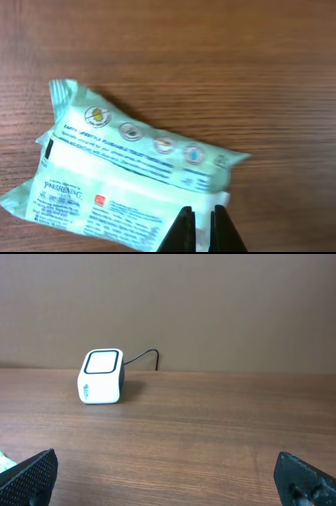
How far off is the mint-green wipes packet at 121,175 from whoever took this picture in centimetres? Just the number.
15.4
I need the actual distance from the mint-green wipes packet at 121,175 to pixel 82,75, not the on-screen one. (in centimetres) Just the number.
7.1
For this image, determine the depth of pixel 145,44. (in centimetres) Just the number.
18.2
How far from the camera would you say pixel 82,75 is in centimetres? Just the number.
18.1
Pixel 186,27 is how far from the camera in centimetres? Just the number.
18.3
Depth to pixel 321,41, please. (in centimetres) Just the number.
18.8
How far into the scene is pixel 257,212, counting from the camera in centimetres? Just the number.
18.7
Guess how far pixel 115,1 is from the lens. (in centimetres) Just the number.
18.1
